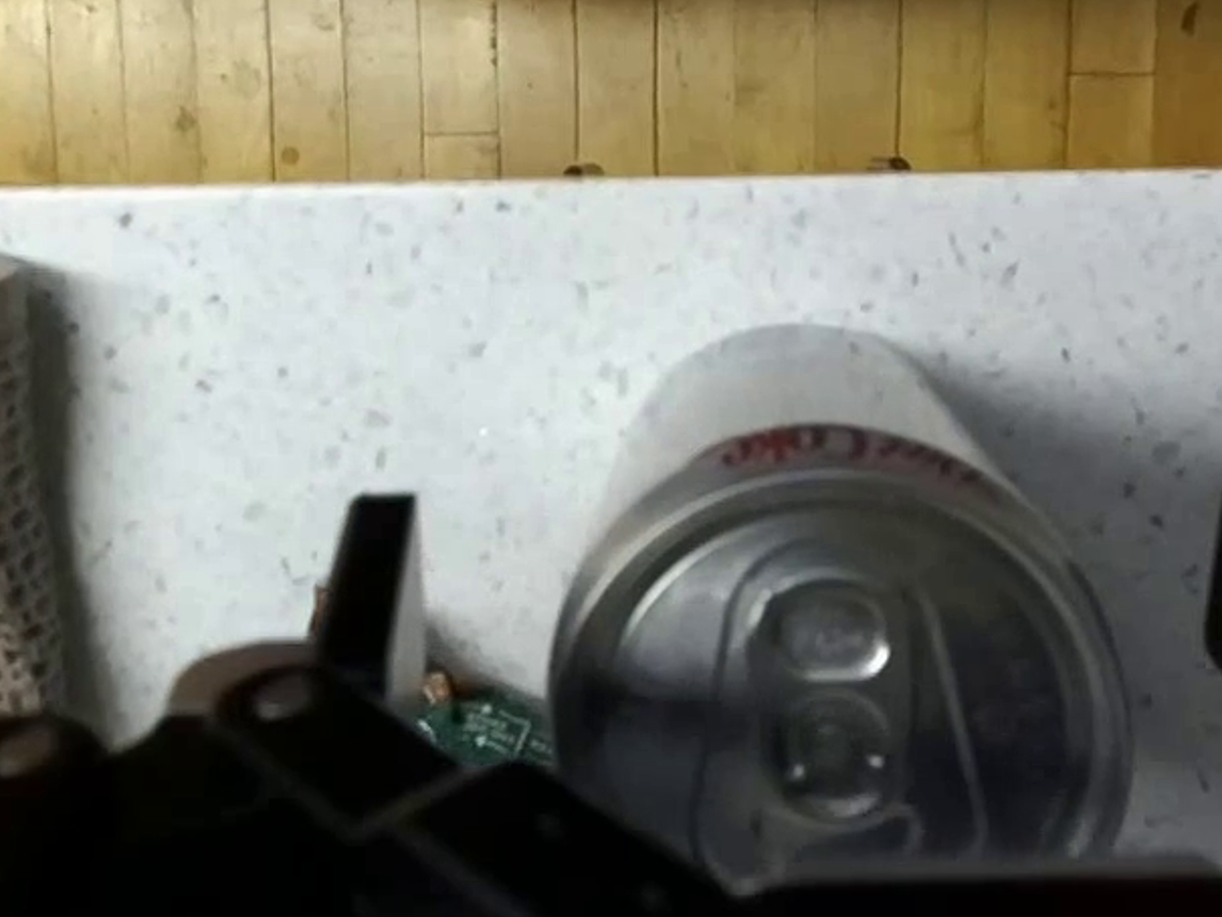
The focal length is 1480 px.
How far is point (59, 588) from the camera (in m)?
0.26
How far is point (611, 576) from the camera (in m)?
0.14
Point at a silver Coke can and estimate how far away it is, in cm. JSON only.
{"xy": [837, 669], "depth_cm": 14.1}
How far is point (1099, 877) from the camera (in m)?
0.10
